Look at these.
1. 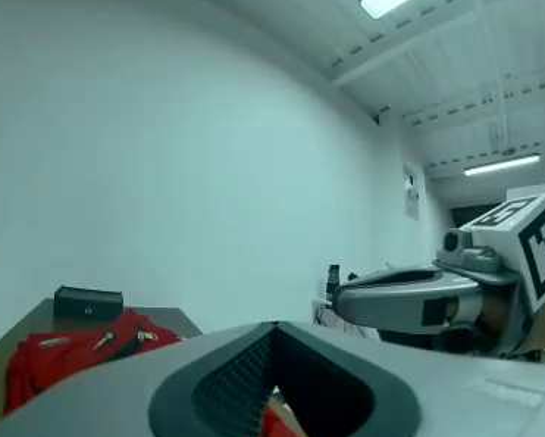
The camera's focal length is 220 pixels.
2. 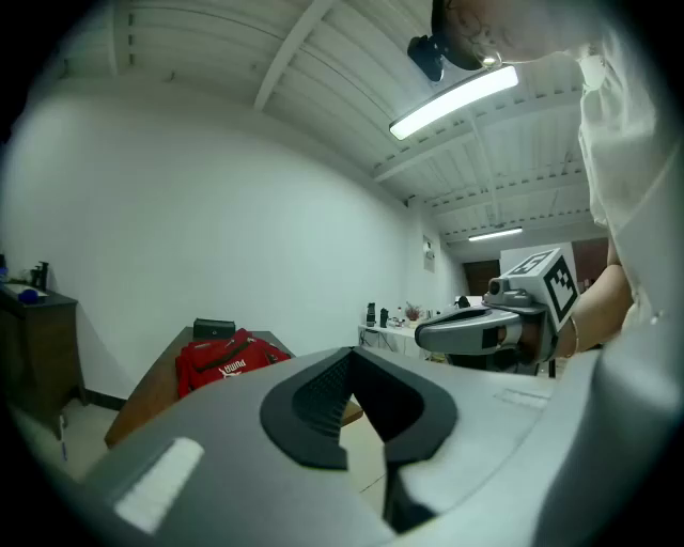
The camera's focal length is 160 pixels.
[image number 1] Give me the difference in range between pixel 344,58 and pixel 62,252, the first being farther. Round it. around 1.1 m
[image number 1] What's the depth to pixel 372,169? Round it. around 2.2 m
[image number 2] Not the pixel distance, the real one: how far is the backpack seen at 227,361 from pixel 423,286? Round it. around 2.6 m
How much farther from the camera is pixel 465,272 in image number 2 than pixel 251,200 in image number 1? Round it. 3.1 m
